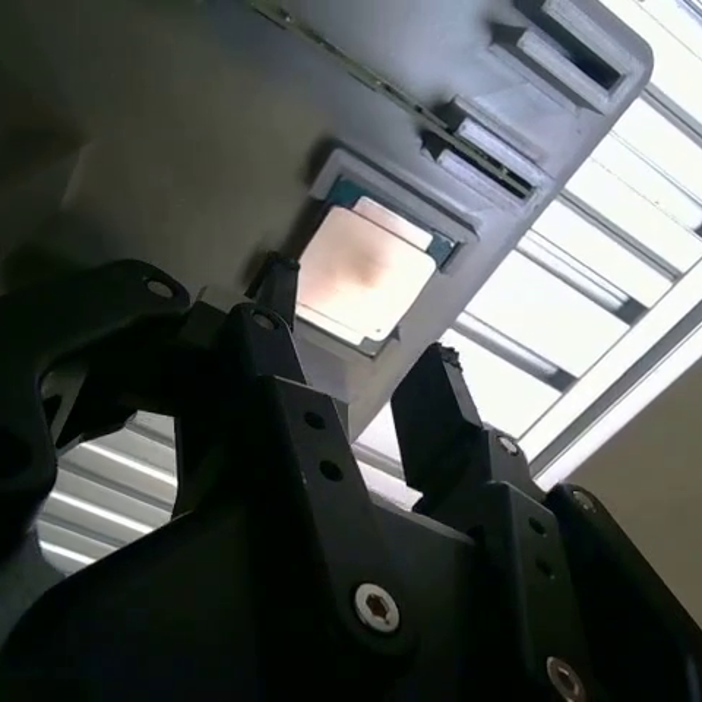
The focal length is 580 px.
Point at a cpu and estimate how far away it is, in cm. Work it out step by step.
Location: (366, 271)
Opposite edges: (325, 331), (397, 215)
Size in the image = sqrt((397 - 325)^2 + (331 - 215)^2) = 137 px
True size ≈ 4.9 cm
Distance from the camera = focal length * true size / size in the image = 580 * 4.9 / 137 = 20.7 cm
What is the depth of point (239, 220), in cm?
20.1
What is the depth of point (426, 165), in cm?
19.2
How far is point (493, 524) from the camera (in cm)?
9.3
